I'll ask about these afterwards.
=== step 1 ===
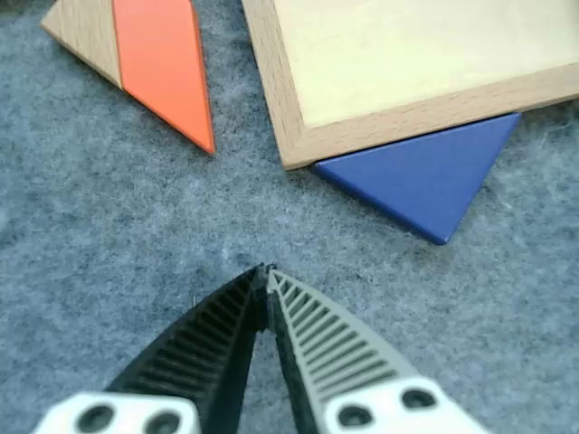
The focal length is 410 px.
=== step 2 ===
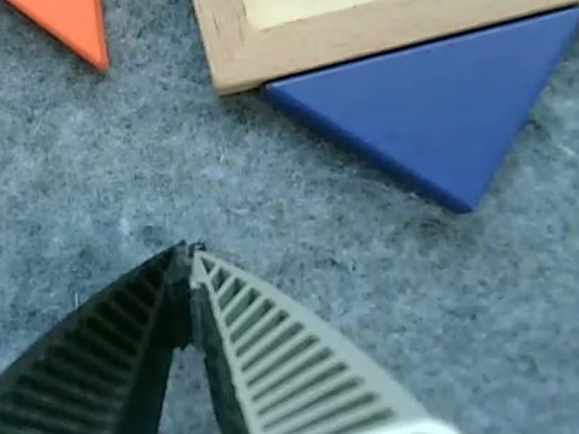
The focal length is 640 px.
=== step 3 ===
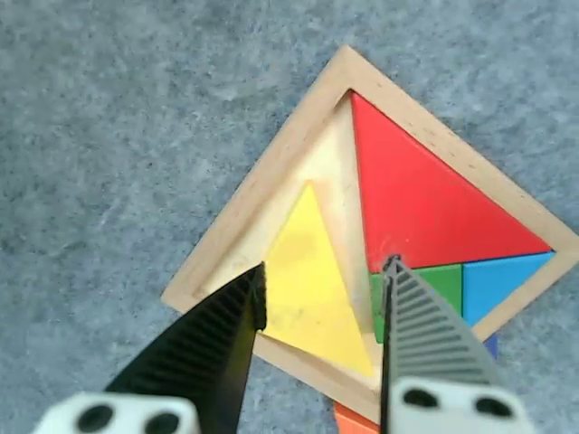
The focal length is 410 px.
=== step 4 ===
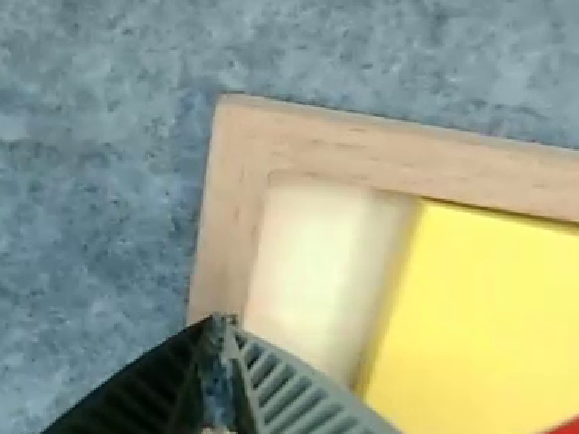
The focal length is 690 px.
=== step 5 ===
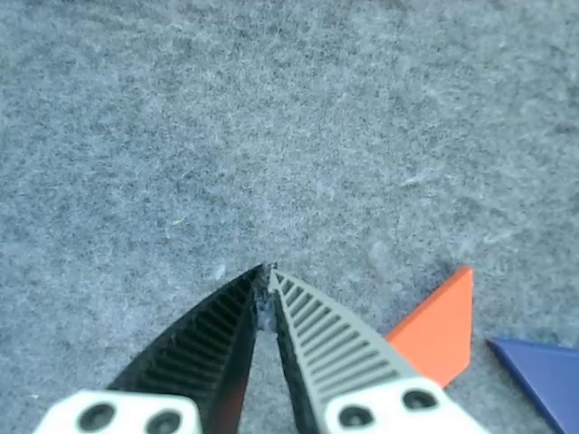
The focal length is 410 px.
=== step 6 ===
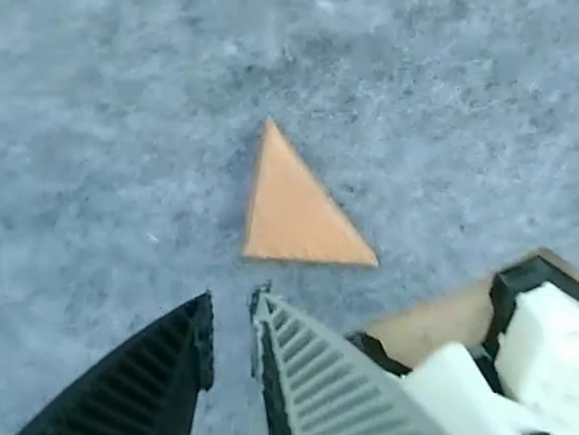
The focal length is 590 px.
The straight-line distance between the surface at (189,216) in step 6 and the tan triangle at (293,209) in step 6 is 2.5 centimetres.
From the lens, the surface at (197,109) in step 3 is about 14.7 centimetres away.
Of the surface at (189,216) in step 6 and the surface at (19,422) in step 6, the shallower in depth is the surface at (189,216) in step 6.
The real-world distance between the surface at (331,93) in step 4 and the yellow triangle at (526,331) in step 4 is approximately 5.3 centimetres.
